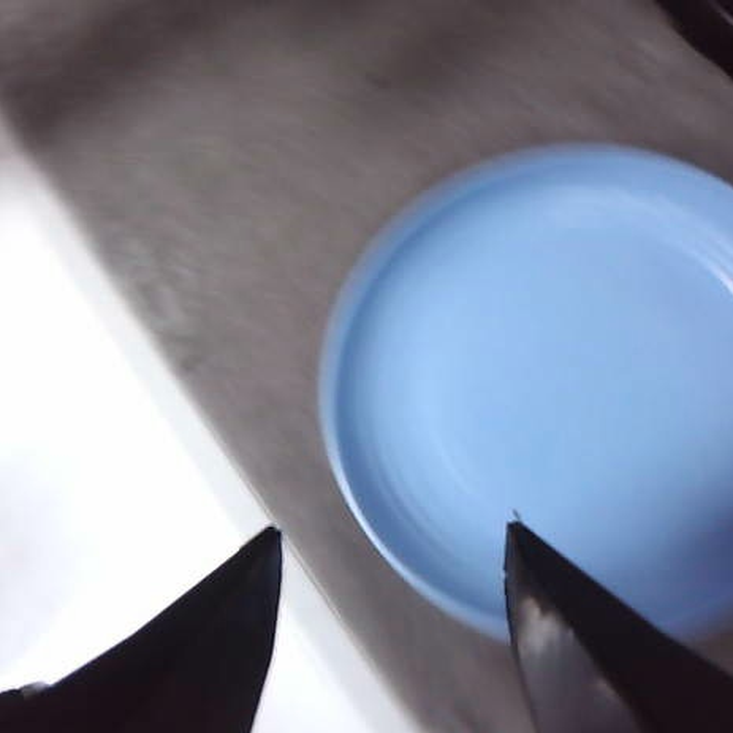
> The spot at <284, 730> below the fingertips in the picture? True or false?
True.
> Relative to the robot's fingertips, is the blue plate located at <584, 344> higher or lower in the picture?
Higher.
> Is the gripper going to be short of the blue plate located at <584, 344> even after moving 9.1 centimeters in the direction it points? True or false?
True.
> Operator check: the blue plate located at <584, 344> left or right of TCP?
Right.
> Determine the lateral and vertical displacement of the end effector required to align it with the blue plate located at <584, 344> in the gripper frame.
8.0 centimeters right; 2.3 centimeters down.
